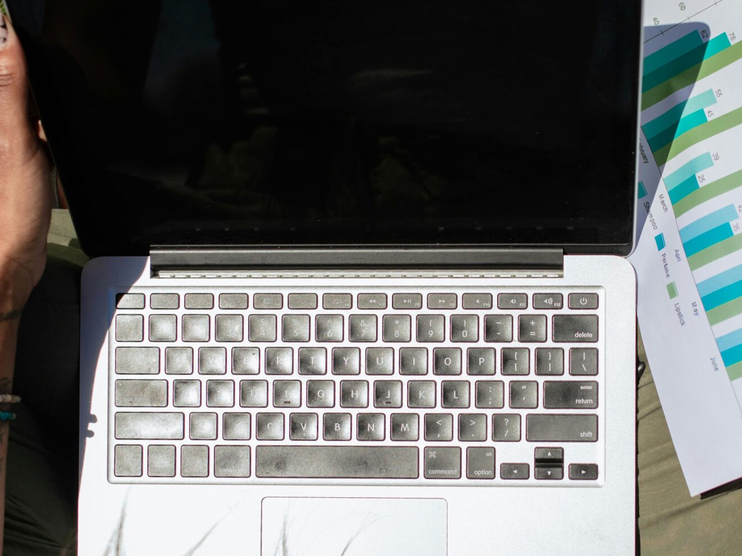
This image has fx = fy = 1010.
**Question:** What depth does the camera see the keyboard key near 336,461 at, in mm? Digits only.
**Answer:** 561

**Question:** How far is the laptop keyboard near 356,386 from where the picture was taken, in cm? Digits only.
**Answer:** 56.0

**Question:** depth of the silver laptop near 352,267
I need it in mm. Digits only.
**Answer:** 560

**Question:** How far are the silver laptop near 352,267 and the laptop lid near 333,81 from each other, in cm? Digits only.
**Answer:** 10.7

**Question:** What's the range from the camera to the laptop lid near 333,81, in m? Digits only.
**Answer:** 0.503

